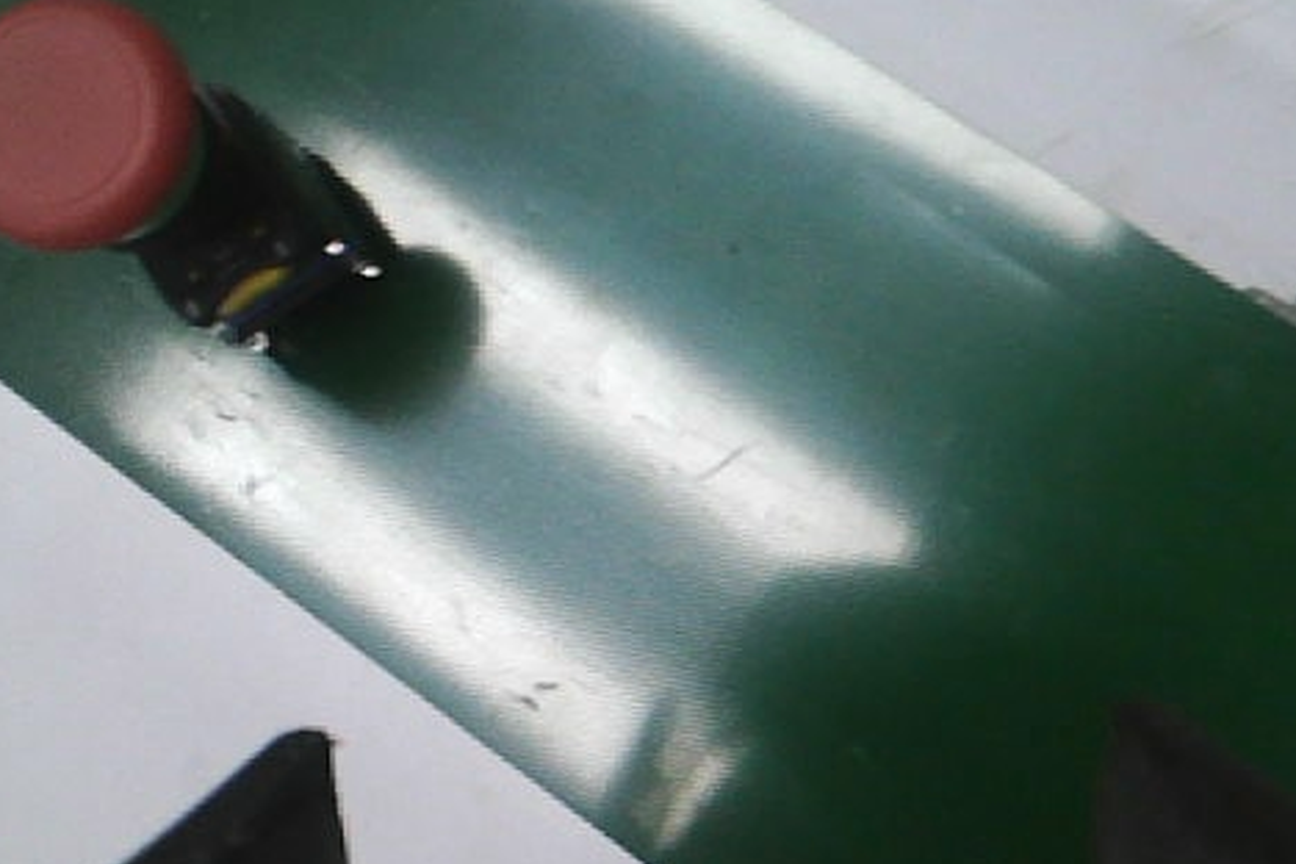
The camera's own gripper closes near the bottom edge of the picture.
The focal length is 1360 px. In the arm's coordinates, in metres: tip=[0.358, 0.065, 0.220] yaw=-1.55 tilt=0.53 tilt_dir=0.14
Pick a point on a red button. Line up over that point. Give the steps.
Red button: pixel (65, 109)
Going straight down, the gripper lands at: (793, 749)
Offset right in the image ~ -0.086 m
Offset up in the image ~ 0.086 m
Image right, in the arm's axes = (cos(yaw), sin(yaw)) = (cos(-1.55), sin(-1.55)) = (0.021, -1.000)
Image up, in the arm's axes = (-sin(yaw), cos(yaw)) = (1.000, 0.021)
Move = offset right * image right + offset up * image up = -0.086 * (0.021, -1.000) + 0.086 * (1.000, 0.021) = (0.084, 0.088) m
Target = tip + move = (0.358, 0.065) + (0.084, 0.088) = (0.442, 0.153) m
Distance to move = sqrt(0.084**2 + 0.088**2) = 0.122 m
Lined up before moving (within 0.02 m)? 0.122 >= 0.02, so no
